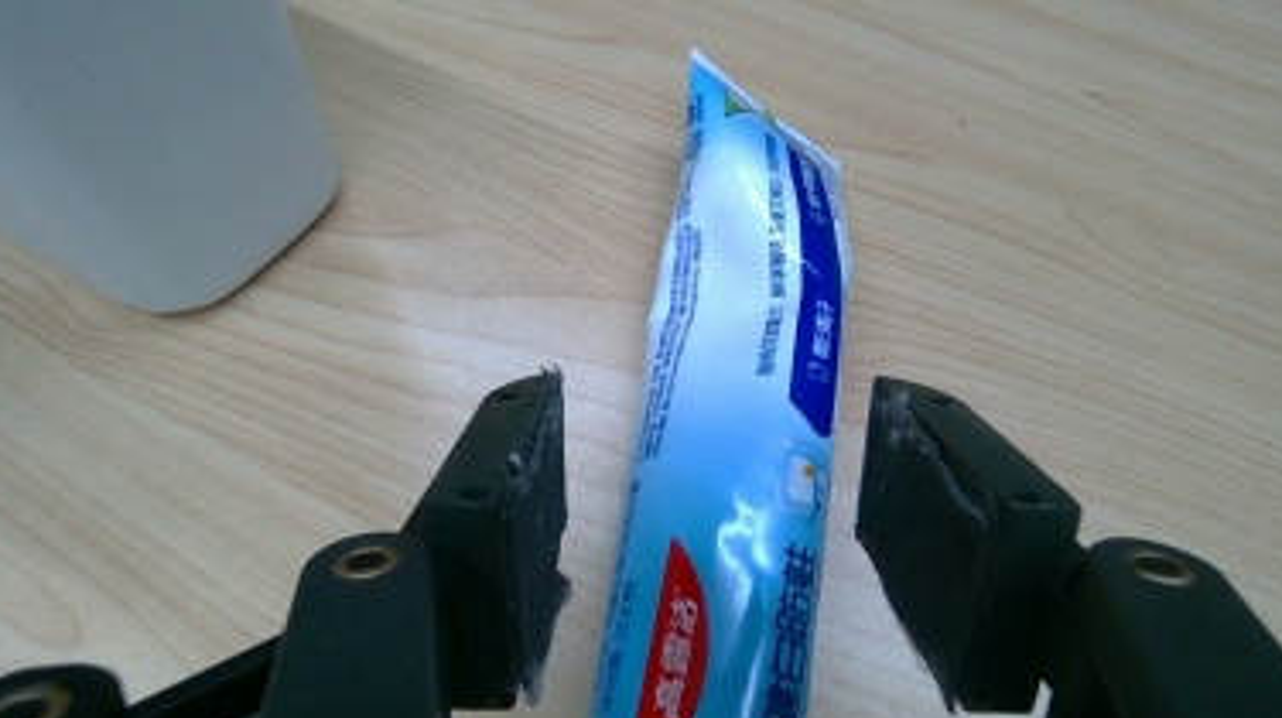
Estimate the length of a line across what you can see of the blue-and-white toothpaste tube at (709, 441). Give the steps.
True size: about 3.8 cm
Opposite edges: (642, 432), (828, 458)
Size in the image = sqrt((828 - 642)^2 + (458 - 432)^2) = 188 px
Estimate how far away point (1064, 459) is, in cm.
18.4
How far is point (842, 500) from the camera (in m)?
0.176
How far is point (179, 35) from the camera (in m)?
0.145
